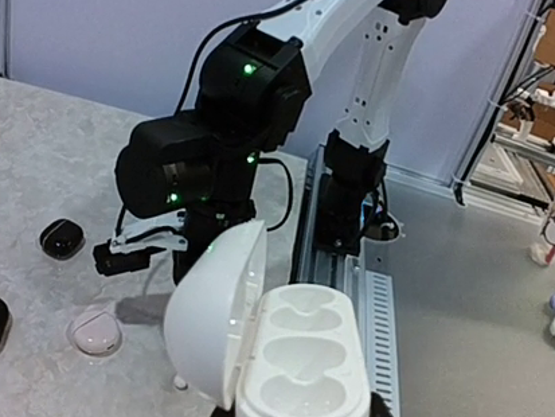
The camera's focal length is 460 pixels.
[request] What's the 3D distance point x=328, y=396 to point x=312, y=4?
A. 27 inches
B. 14 inches
[reply] B
[request] Could you figure out which of point x=312, y=4 and point x=527, y=24 is farther away?
A. point x=527, y=24
B. point x=312, y=4
[reply] A
[request] I'd like the distance from the camera to point x=328, y=396.
A. 12 inches
B. 3 inches
C. 6 inches
[reply] B
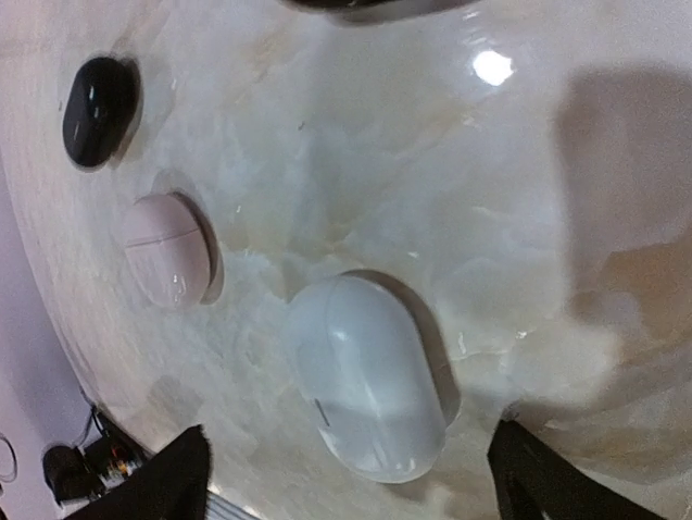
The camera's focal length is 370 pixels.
[request] What's the 3D distance point x=580, y=381 to point x=331, y=113?
A. 6 inches
B. 4 inches
[reply] B
[request] Could you figure out which of point x=538, y=342 and point x=202, y=250 is farther away?
A. point x=538, y=342
B. point x=202, y=250
[reply] B
[request] I'd like the distance from the camera to point x=331, y=113.
A. 2 inches
B. 4 inches
[reply] B
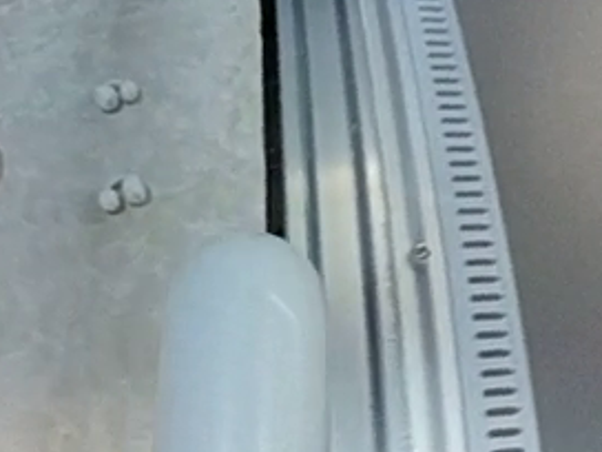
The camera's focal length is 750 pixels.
[request] What's the 3D distance point x=322, y=233 to point x=538, y=213?
A. 10 inches
B. 42 inches
C. 5 inches
D. 21 inches
[reply] C
[request] I'd like the distance from the camera to point x=538, y=213.
A. 10 inches
B. 17 inches
C. 50 inches
D. 30 inches
[reply] B
